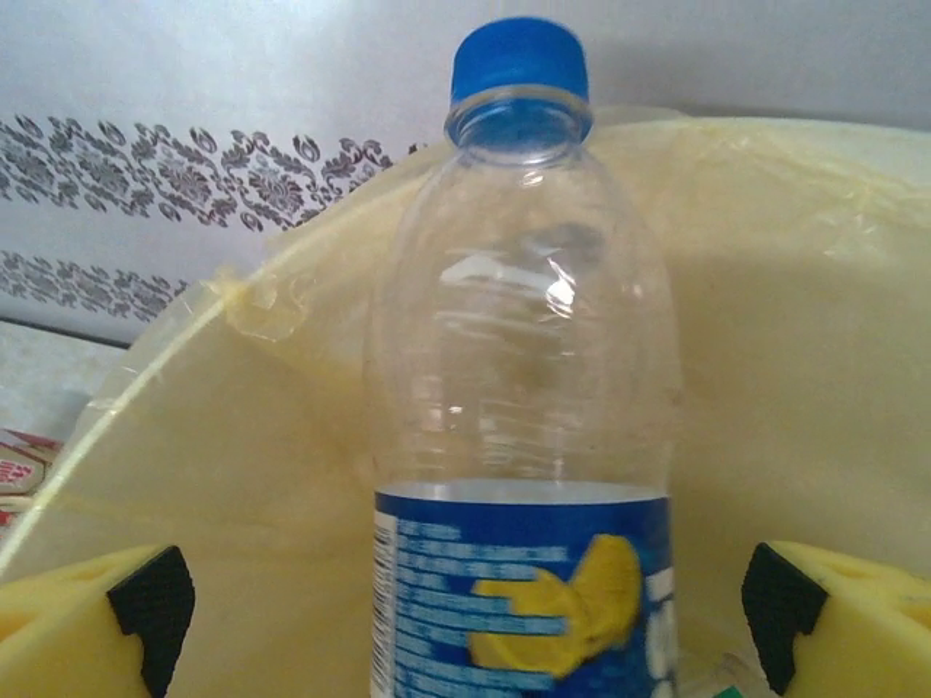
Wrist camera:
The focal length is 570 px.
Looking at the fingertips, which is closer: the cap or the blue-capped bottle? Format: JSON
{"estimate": "blue-capped bottle"}
